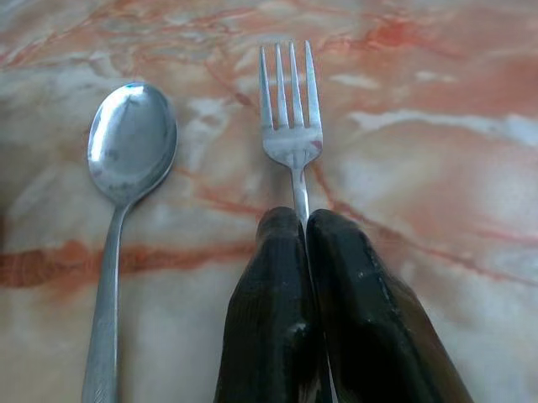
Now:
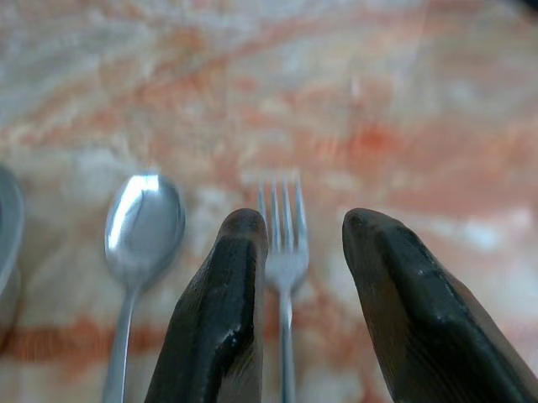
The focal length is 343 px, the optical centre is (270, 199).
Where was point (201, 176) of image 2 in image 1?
[194, 86]
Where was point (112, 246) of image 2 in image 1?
[94, 161]
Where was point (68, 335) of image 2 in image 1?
[57, 259]
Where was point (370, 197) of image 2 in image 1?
[390, 96]
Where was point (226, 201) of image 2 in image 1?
[224, 110]
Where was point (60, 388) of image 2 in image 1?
[51, 311]
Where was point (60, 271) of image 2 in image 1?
[43, 195]
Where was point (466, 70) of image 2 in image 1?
out of view
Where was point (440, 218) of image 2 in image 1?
[475, 114]
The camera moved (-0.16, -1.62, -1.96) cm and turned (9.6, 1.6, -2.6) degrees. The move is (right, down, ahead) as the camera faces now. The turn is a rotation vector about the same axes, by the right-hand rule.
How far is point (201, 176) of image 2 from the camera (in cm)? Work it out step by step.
In image 1: (194, 86)
Lens distortion: small
Without the rotation = (194, 86) rotated by (-9.6, -1.6, 2.6) degrees = (191, 143)
Shift in y = 143 - 176 = -33 px
Pixels from centre = 143 - 199 = -56 px
Depth = (focal length * move down - pixels from centre * move ahead) / shift = (343 * (-1.62) - (-56) * (-1.96)) / (-33) = (-555.66 - 109.76) / (-33) = -665.42 / (-33) = 20.2 cm
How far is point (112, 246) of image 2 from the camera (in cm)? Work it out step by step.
In image 1: (94, 161)
Lens distortion: small
Without the rotation = (94, 161) rotated by (-9.6, -1.6, 2.6) degrees = (84, 210)
Shift in y = 210 - 246 = -36 px
Pixels from centre = 210 - 199 = 11 px
Depth = (focal length * move down - pixels from centre * move ahead) / shift = (343 * (-1.62) - 11 * (-1.96)) / (-36) = (-555.66 - (-21.56)) / (-36) = -534.1 / (-36) = 14.8 cm
